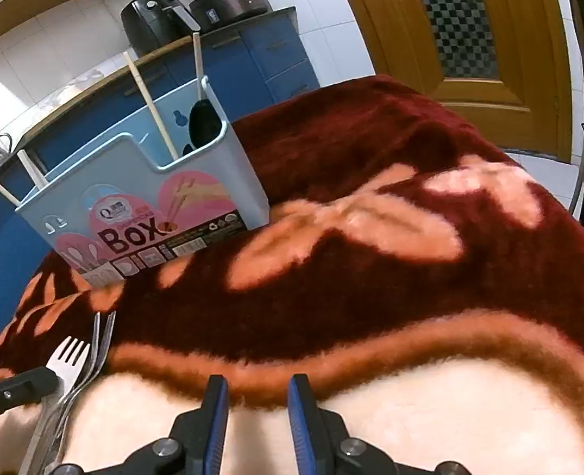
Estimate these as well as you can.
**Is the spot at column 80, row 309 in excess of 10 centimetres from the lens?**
Yep.

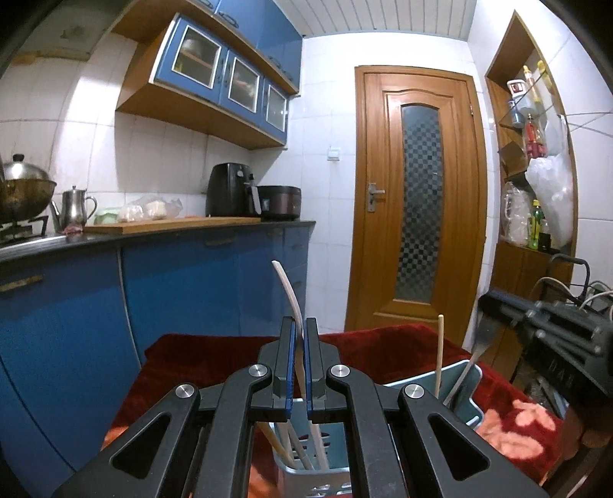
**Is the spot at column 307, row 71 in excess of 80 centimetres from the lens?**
Yep.

